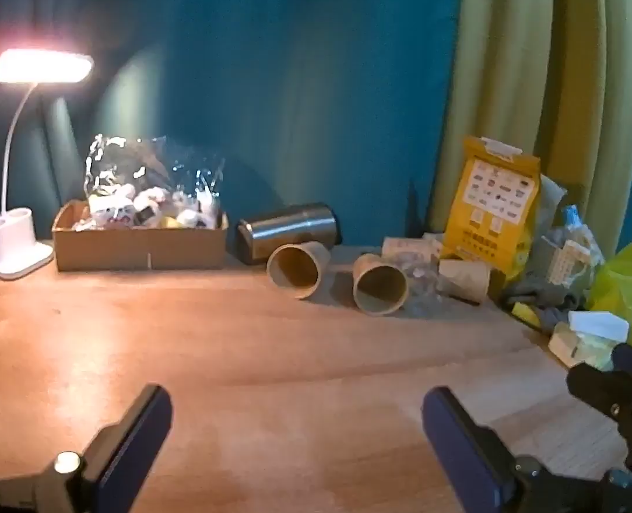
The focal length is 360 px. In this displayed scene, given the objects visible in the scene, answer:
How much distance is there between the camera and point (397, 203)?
2.288 feet

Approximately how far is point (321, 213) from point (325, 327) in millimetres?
222

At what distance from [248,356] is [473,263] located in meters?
0.38

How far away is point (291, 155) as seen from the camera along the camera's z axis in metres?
0.60

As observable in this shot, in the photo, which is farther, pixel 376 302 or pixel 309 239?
pixel 309 239

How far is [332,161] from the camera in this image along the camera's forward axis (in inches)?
24.45

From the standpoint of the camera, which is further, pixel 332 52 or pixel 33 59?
pixel 332 52

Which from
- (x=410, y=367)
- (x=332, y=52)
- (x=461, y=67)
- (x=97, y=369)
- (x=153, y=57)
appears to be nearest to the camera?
(x=97, y=369)

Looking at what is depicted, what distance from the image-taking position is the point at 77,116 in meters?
0.42

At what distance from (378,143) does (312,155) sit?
0.13 m

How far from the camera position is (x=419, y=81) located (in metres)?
0.60

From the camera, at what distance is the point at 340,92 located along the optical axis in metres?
0.57

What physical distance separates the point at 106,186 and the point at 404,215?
54.8cm

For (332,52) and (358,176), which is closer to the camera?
(332,52)

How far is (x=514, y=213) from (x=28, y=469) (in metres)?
0.69

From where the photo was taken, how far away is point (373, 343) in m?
0.41

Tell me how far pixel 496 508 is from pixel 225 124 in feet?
1.90

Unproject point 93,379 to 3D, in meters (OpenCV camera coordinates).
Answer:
(-0.201, 0.106, 0.265)

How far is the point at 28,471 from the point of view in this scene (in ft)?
0.53

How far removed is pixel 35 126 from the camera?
382mm

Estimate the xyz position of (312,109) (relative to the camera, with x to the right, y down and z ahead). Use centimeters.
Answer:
(-0.3, -24.9, 57.0)

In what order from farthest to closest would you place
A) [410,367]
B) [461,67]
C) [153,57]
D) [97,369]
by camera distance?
[461,67] → [153,57] → [410,367] → [97,369]

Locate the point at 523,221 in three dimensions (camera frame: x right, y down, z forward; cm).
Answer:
(33.6, -6.5, 51.2)
